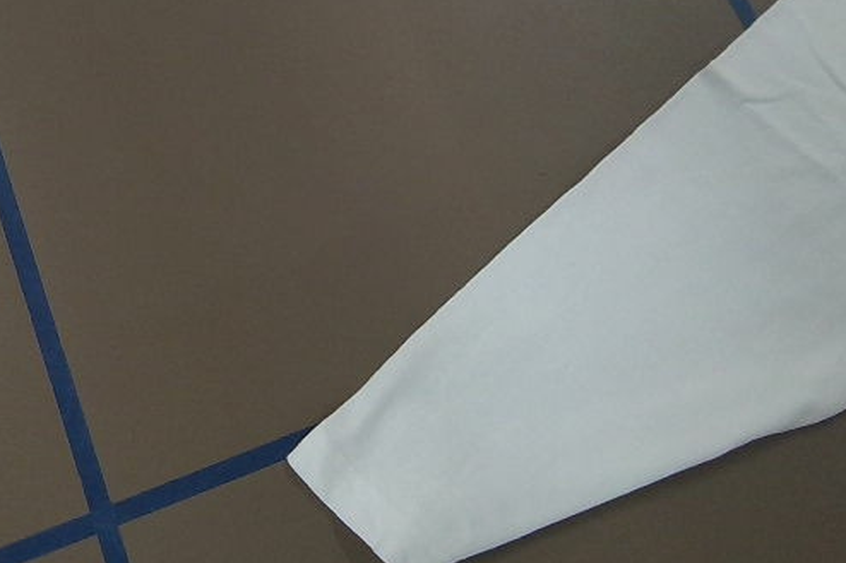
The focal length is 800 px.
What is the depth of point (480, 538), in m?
0.36
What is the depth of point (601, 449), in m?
0.37
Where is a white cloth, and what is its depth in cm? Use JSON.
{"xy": [680, 315], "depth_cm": 39.1}
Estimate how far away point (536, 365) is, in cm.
38.3
